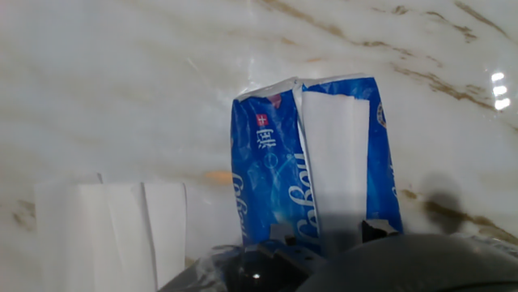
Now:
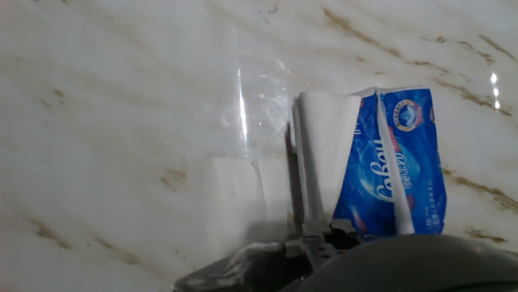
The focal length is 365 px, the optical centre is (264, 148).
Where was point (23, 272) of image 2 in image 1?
out of view
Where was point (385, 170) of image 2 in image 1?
[309, 198]
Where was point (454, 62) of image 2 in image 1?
[419, 41]
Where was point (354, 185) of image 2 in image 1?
[266, 221]
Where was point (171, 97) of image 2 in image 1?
[29, 101]
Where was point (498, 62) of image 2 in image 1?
[482, 38]
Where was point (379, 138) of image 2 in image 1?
[300, 151]
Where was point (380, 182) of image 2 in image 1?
[301, 215]
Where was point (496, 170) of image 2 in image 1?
[483, 191]
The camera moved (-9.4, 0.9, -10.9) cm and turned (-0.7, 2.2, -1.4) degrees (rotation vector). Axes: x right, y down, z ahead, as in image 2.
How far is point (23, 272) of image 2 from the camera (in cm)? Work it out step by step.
Same point in image 1: out of view, so can't triangulate
Depth by eye: about 37.2 cm
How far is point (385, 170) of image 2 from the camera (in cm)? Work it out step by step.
Same point in image 1: (309, 198)
Lens distortion: small
With the camera's turn undone = (309, 198) rotated by (0.7, -2.2, 1.4) degrees = (294, 194)
Shift in x = 294 - 385 = -91 px
Pixels from centre = 294 - 264 = 30 px
Depth = (focal length * move right - pixels from centre * move ahead) / shift = (365 * (-9.4) - 30 * (-10.9)) / (-91) = (-3431 - (-327)) / (-91) = -3104 / (-91) = 34.1 cm
